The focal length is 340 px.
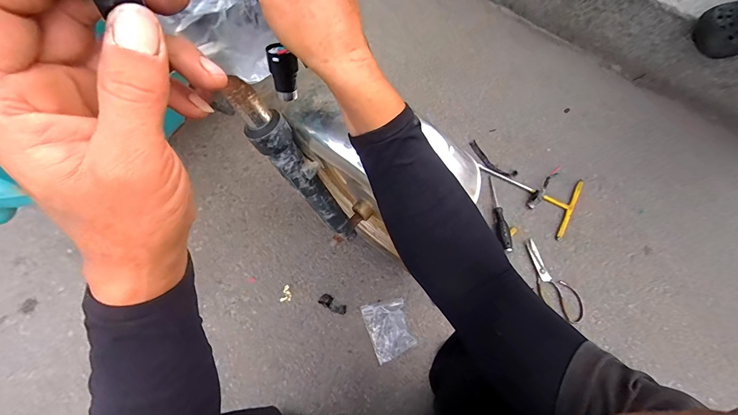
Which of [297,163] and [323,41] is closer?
[323,41]

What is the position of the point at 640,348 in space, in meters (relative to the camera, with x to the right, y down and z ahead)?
(0.598, 0.311, 0.753)

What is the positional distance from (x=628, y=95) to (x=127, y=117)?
54.34 inches

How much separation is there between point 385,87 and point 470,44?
974mm

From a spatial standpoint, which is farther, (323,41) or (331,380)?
(331,380)

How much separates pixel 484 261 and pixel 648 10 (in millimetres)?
1065

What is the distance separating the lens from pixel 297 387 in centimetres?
72.4

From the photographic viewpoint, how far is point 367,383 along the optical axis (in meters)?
0.727

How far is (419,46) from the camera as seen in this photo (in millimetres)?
1044

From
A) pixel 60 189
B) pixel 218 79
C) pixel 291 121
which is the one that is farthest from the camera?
pixel 291 121

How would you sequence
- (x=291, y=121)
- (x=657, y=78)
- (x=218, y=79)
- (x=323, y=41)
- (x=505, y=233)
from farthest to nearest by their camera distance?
(x=657, y=78)
(x=505, y=233)
(x=291, y=121)
(x=323, y=41)
(x=218, y=79)

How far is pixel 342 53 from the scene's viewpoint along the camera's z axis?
0.749 feet

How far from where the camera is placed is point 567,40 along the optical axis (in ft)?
3.466

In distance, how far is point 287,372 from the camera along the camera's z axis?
0.738m

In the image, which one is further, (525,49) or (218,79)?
(525,49)

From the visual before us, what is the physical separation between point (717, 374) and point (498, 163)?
0.656 metres

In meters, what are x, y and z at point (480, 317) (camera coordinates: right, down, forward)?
(0.100, 0.098, 0.306)

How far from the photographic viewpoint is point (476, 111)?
38.81 inches

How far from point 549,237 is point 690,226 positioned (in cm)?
34.2

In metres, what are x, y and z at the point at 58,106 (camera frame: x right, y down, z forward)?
(-0.122, -0.040, 0.134)

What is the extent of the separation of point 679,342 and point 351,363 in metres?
0.734

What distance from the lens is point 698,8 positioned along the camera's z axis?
108.1 centimetres

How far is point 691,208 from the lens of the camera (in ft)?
2.933
